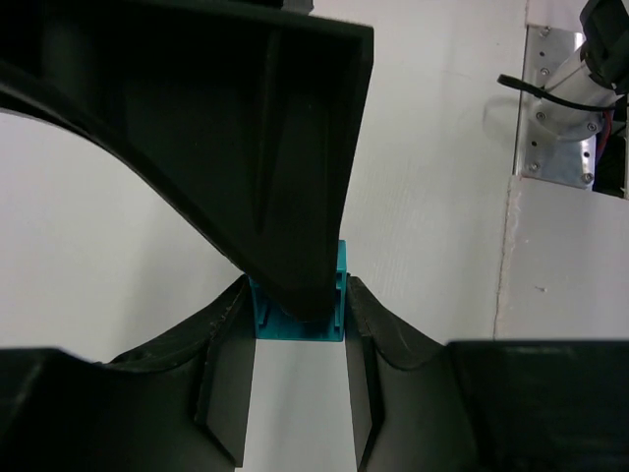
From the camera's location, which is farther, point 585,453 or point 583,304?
point 583,304

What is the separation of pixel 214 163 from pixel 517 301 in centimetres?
39.0

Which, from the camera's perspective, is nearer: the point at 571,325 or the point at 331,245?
the point at 331,245

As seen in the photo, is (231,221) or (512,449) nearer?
(512,449)

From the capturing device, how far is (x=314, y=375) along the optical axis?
1.238ft

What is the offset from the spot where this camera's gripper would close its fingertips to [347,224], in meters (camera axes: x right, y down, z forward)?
(0.038, -0.031, 0.264)

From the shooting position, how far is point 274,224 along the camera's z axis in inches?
4.08

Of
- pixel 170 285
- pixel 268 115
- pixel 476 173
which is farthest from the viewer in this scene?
pixel 476 173

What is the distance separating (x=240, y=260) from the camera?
0.334ft

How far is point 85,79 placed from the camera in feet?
0.25

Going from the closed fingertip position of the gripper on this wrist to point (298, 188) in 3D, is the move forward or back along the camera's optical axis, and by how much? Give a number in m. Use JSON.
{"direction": "back", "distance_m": 0.045}

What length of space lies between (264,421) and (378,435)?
0.33 meters

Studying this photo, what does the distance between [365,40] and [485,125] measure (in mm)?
410

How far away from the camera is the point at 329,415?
37.0 cm

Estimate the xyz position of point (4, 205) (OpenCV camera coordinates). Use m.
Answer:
(-0.333, -0.033, 0.404)

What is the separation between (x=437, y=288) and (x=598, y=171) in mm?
237

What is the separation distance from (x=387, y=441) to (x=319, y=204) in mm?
62

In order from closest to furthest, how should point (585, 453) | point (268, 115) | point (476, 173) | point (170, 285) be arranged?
point (585, 453), point (268, 115), point (170, 285), point (476, 173)

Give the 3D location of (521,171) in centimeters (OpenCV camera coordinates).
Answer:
(22.9, -7.3, 43.1)

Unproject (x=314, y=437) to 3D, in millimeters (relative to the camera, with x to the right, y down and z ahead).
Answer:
(-4, 191, 365)

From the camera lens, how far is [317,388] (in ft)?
1.23

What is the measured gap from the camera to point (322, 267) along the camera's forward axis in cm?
11.2

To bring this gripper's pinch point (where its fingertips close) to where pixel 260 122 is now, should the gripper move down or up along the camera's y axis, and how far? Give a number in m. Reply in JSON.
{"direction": "up", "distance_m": 0.046}

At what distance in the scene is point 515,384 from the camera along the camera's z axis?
0.104 ft

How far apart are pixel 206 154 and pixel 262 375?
32.3 centimetres

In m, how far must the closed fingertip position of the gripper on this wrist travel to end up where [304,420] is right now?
0.27

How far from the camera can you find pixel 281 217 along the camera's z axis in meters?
0.10
